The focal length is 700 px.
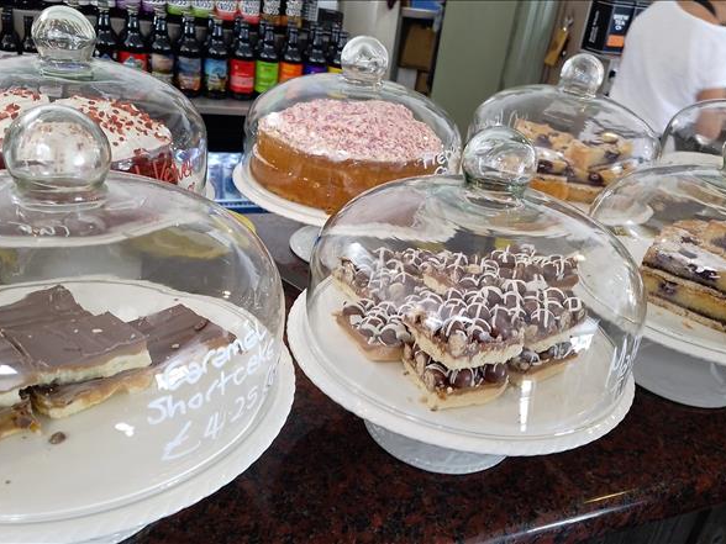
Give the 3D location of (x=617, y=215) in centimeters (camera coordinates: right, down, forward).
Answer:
(62, -14, 168)

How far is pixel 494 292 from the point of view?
1223 mm

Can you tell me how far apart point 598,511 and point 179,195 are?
2.81 ft

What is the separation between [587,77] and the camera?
2.22 m

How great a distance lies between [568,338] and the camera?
124 centimetres

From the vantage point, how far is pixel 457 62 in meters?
5.45

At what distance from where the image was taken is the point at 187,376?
99cm

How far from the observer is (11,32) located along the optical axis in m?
2.92

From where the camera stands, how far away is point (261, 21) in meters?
3.33

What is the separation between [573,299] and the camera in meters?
1.27

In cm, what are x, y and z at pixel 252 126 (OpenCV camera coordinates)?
(-32, -42, 206)

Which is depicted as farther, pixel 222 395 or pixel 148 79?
pixel 148 79

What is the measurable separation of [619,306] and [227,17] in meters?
2.57

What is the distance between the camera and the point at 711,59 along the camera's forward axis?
3117 mm

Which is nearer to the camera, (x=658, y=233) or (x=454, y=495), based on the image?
(x=454, y=495)

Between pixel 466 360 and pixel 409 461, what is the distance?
0.21 meters

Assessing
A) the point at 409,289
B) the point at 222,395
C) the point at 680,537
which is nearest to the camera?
the point at 222,395

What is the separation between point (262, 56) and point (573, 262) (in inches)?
94.7

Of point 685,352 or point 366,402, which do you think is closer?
point 366,402

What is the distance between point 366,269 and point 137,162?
61 centimetres

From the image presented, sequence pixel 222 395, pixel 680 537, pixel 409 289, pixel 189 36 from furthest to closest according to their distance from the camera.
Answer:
1. pixel 189 36
2. pixel 680 537
3. pixel 409 289
4. pixel 222 395

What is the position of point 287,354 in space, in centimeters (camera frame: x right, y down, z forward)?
(-12, 14, 117)

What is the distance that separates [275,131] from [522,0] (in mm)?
3861
